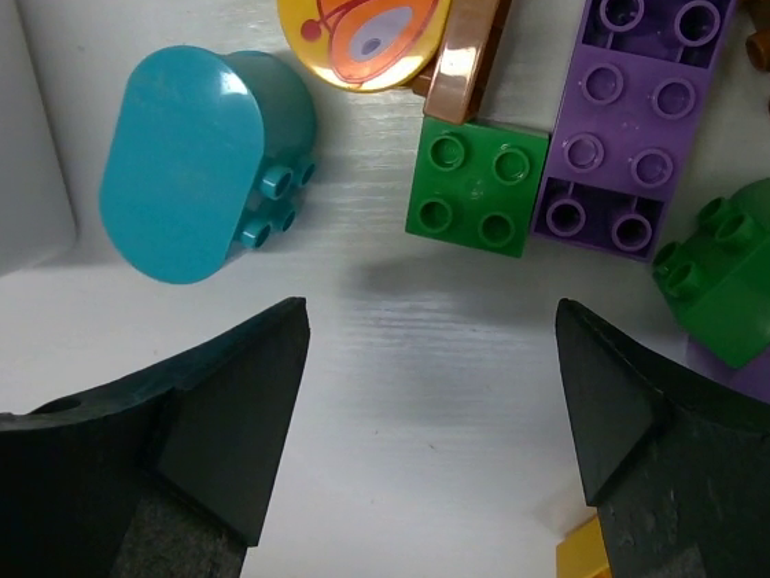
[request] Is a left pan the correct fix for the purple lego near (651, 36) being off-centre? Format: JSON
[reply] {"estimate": "no"}
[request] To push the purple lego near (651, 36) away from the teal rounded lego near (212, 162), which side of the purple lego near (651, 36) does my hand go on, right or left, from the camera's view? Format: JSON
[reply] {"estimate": "left"}
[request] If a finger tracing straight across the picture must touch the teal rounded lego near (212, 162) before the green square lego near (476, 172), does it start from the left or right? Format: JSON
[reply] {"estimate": "left"}
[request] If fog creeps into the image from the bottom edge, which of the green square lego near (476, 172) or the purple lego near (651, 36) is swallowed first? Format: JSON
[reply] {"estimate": "the green square lego"}
